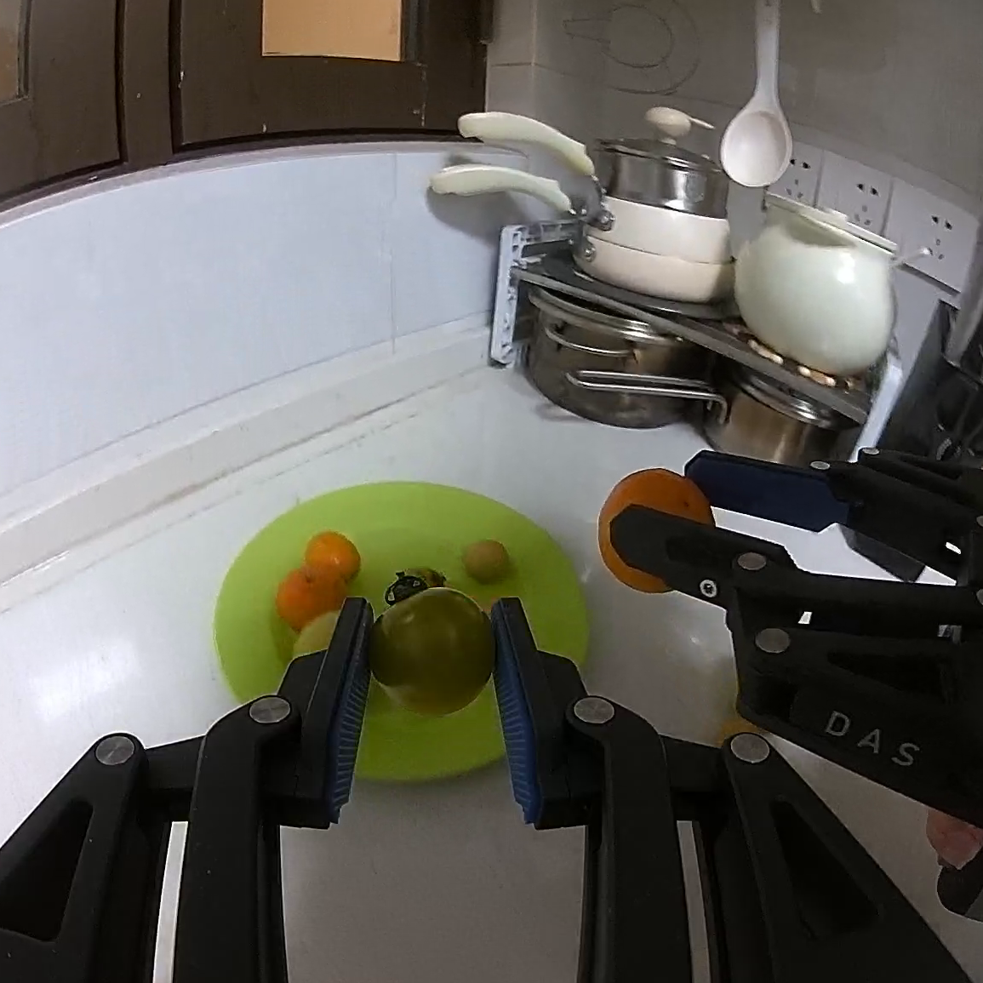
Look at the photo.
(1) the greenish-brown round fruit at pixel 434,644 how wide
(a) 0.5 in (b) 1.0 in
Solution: (b)
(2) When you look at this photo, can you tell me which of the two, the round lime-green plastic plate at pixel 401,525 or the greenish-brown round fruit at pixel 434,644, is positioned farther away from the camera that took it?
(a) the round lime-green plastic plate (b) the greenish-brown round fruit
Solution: (a)
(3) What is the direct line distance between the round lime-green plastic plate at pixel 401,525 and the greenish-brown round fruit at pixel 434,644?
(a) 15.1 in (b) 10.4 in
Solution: (b)
